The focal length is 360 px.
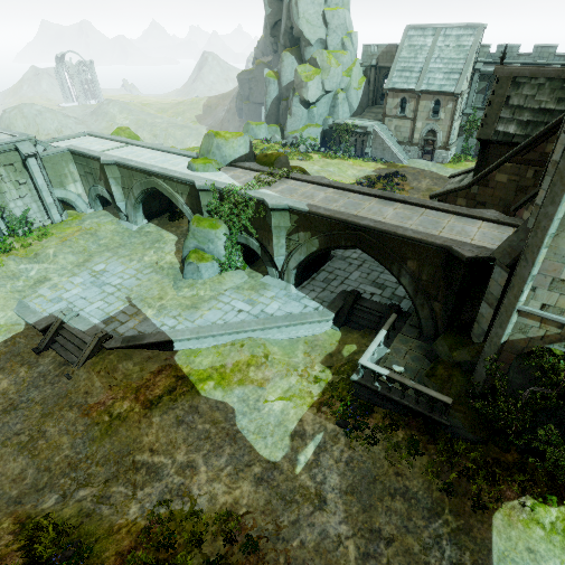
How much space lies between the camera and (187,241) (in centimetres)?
2154

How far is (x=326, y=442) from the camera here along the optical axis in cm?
1379

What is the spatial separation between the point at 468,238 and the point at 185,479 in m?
14.5

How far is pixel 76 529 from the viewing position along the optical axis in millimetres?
11760

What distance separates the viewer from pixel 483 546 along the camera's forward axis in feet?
34.2

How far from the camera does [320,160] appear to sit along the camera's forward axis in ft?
136

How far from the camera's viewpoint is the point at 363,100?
4732 centimetres

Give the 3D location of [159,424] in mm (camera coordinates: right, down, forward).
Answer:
(-4998, 5838, 14866)

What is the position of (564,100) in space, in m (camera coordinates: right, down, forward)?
(13.50, -8.71, 16.55)

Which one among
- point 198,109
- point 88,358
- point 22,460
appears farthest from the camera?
point 198,109

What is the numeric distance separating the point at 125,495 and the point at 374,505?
8764 millimetres

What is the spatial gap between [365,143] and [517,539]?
4263 cm

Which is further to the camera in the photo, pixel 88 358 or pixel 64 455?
pixel 88 358

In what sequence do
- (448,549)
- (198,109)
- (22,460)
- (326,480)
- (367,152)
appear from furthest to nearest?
(198,109), (367,152), (22,460), (326,480), (448,549)

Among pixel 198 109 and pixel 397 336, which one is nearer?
pixel 397 336

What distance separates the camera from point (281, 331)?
721 inches

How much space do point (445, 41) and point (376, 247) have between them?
37054 mm

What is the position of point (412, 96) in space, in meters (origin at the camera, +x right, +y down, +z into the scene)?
(15.14, -21.48, 41.16)

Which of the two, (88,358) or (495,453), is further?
(88,358)

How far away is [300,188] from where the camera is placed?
20.0 meters

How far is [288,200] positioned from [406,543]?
575 inches

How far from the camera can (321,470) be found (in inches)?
511

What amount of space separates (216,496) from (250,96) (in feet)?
233
